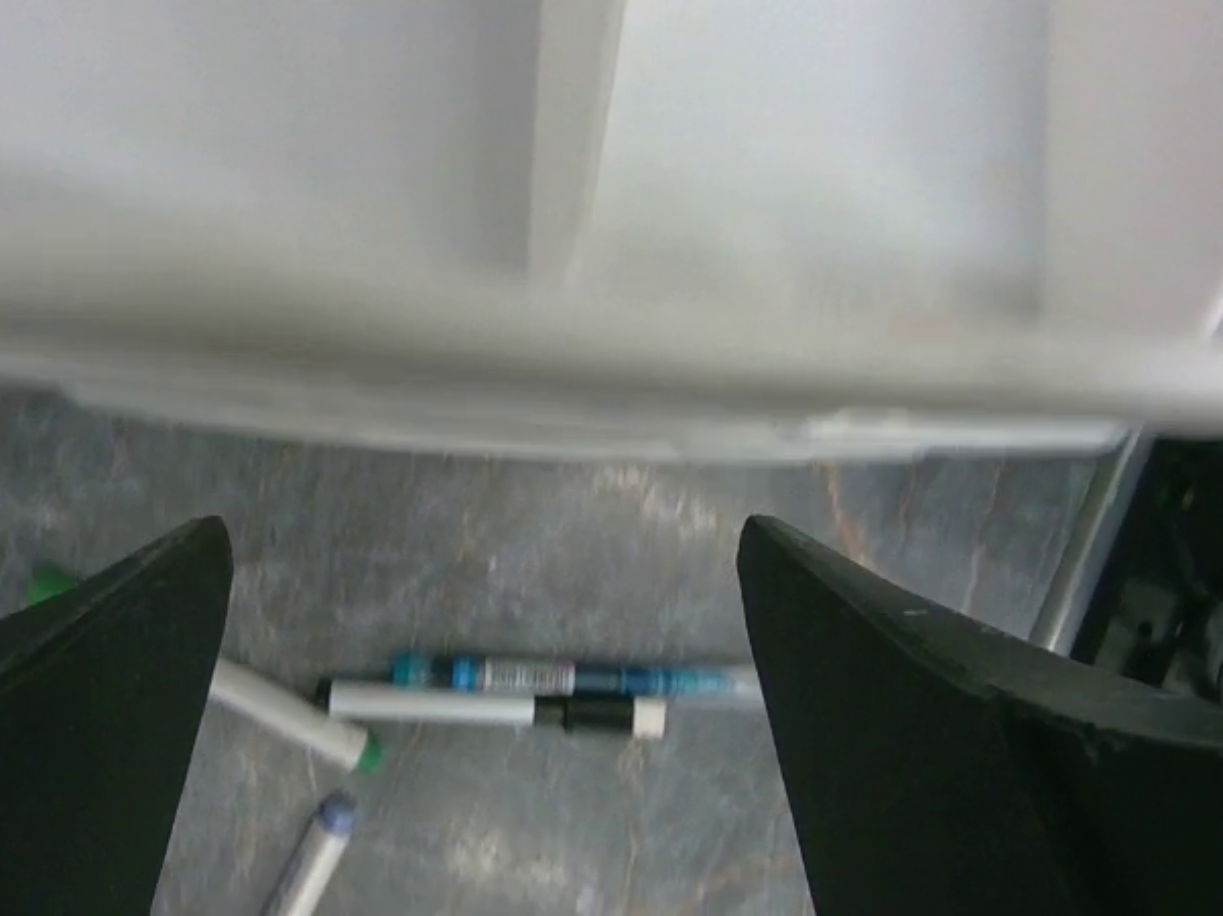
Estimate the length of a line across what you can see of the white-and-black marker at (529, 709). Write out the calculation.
Physical size ≈ 11.4 cm
Edge pixels: (317, 696), (664, 718)
Apparent size = √((664 - 317)² + (718 - 696)²) = 348 px
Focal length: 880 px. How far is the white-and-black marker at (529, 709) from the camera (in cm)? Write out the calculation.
Depth = focal length × physical size / apparent size = 880 × 11.4 / 348 = 28.8 cm
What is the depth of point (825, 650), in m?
0.111
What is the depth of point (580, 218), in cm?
8.7
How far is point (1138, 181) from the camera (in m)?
0.096
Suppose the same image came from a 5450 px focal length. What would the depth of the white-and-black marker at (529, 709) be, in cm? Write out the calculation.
Depth = focal length × physical size / apparent size = 5450 × 11.4 / 348 = 178.5 cm
